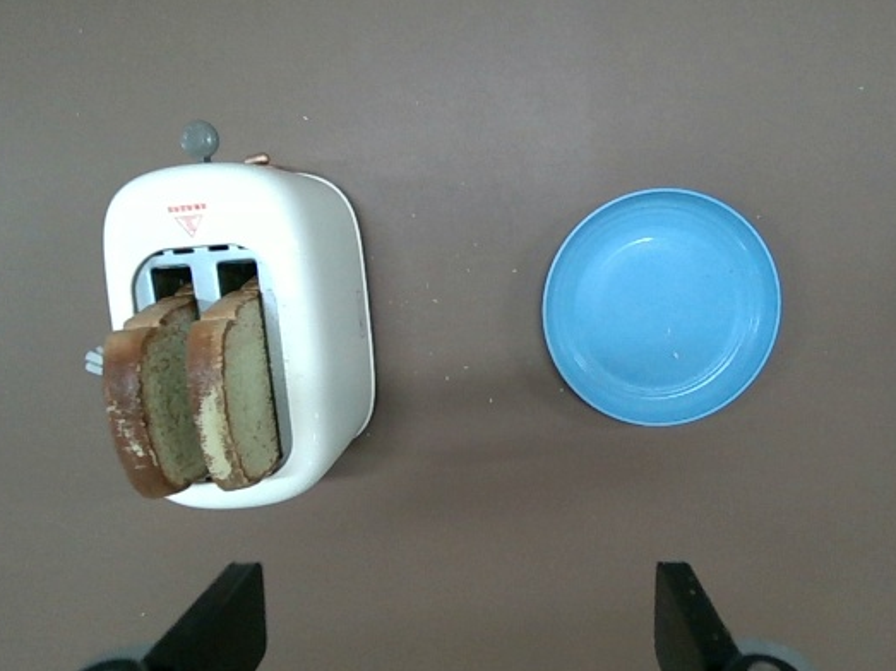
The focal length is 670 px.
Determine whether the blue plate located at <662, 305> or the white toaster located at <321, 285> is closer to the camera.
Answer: the white toaster
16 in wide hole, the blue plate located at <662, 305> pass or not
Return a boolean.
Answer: true
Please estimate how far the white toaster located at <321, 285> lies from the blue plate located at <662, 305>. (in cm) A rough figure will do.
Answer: around 29 cm
